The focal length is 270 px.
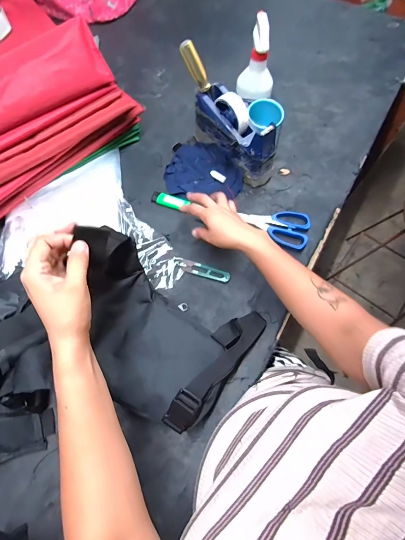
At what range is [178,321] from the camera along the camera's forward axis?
0.411 meters

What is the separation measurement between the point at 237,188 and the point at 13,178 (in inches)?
16.94

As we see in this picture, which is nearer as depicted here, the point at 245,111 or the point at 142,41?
the point at 245,111

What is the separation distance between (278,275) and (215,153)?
334 mm

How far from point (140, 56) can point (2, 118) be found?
496 millimetres

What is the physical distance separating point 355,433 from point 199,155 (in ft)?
1.854

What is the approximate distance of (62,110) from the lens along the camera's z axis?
511mm

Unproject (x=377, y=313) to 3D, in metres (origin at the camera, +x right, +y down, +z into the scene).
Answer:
(0.773, 0.192, 1.209)

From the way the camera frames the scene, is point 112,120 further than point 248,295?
Yes

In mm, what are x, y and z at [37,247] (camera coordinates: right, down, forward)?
(-168, -23, 277)

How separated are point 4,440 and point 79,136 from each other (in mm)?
532

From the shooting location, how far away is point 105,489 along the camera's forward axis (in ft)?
0.855

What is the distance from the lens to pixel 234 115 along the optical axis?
53.4 centimetres

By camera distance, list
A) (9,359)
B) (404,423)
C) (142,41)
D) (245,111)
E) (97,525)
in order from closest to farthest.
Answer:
(404,423) < (97,525) < (9,359) < (245,111) < (142,41)

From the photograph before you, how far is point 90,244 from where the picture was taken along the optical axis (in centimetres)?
30.7

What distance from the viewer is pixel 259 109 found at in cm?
59.1

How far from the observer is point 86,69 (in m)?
0.506

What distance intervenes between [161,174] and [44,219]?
0.840 feet

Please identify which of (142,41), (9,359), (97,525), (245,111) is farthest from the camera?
(142,41)

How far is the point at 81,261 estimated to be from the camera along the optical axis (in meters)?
0.288

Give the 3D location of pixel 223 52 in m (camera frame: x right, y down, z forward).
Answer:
(0.066, -0.664, 0.838)

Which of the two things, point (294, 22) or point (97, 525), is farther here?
point (294, 22)

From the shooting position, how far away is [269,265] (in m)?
0.419
